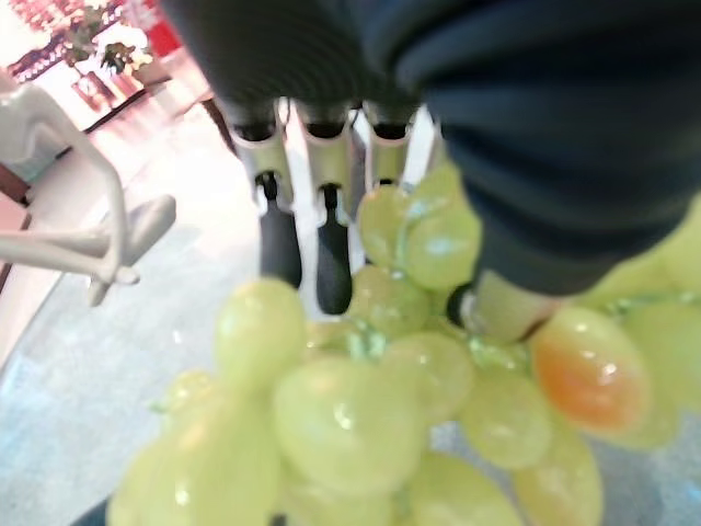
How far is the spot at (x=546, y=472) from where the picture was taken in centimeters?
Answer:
10.0 centimetres
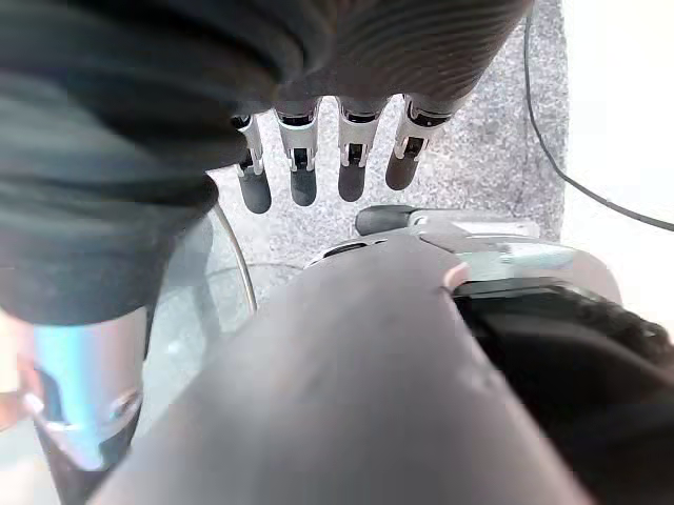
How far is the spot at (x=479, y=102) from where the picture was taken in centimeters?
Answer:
59.7 centimetres
